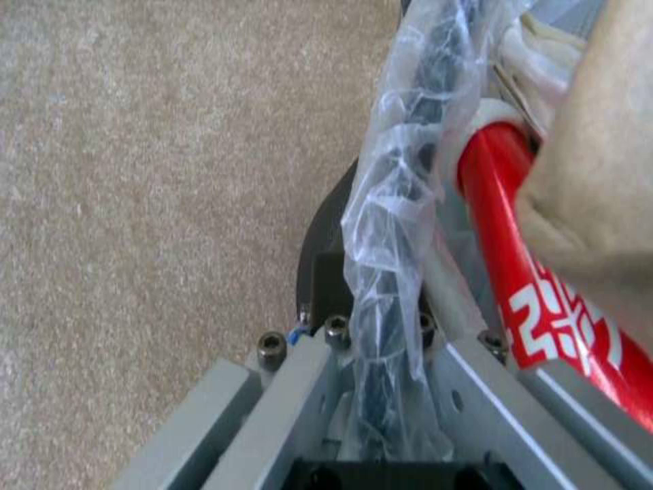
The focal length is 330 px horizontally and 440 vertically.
### Let me know the depth of the spot at (513,149).
a. 15 cm b. 28 cm c. 52 cm
a

### Guess how far the spot at (338,37) is from the lens.
a. 88 cm b. 312 cm c. 166 cm d. 47 cm
d

### Order the spot at (181,128) and the spot at (520,393) by distance to the camera: which is closest?
a. the spot at (520,393) b. the spot at (181,128)
a

